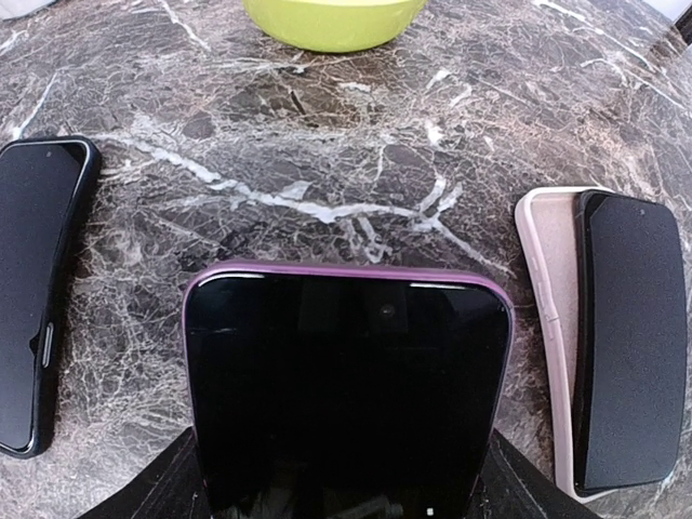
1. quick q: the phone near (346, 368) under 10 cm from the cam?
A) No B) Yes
B
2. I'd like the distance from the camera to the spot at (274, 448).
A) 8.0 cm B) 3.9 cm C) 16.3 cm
A
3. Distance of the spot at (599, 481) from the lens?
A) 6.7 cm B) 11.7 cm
B
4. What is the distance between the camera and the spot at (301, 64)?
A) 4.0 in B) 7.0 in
B
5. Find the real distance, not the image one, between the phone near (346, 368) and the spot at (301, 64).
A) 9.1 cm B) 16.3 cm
B
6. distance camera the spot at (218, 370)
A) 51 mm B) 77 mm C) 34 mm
B
